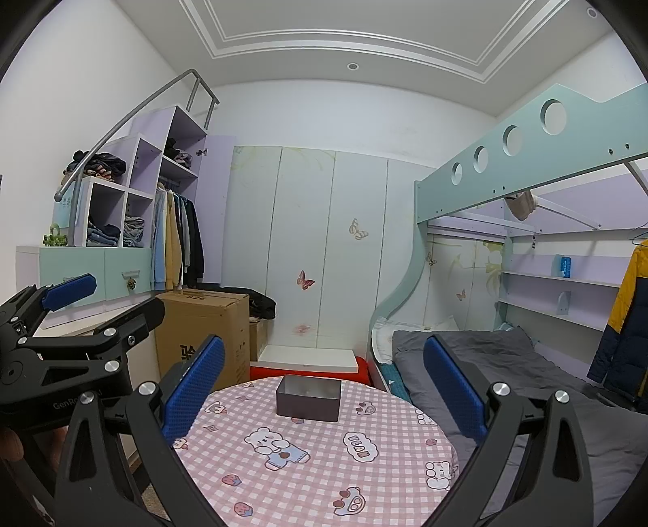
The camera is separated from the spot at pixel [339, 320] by 1.76 metres.
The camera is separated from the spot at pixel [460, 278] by 1.75 metres.
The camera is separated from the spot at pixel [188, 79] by 1.52 metres.
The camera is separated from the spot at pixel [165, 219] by 1.21 metres.
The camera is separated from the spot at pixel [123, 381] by 0.07 metres.
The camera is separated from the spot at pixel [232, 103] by 1.72 metres.
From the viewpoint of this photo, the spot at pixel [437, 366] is 0.10 metres away.
